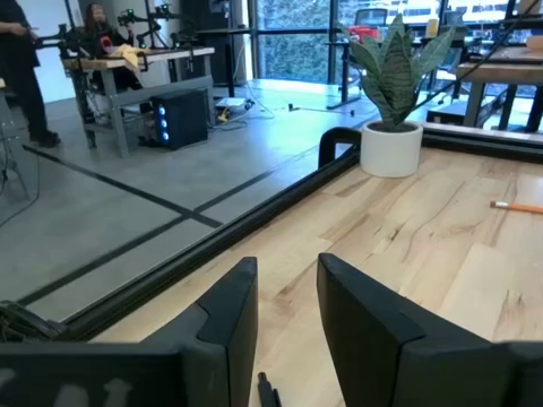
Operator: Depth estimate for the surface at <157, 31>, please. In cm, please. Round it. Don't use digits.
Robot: three hundred fifty-three centimetres
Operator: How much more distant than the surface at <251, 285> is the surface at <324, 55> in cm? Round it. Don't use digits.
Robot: five hundred twenty-six centimetres
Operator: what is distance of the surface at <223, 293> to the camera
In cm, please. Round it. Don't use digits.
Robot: eight centimetres
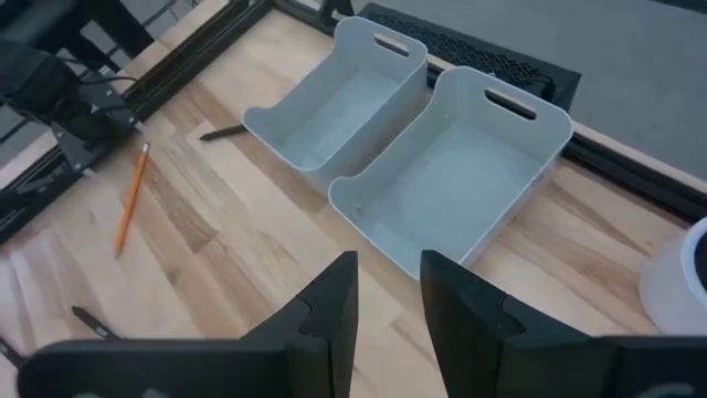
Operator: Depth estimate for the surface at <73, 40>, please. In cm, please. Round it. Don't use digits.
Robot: eighty centimetres
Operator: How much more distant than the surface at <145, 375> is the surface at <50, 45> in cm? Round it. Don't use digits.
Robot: seventy-three centimetres
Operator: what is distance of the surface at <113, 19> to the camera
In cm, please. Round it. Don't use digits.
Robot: eighty-four centimetres
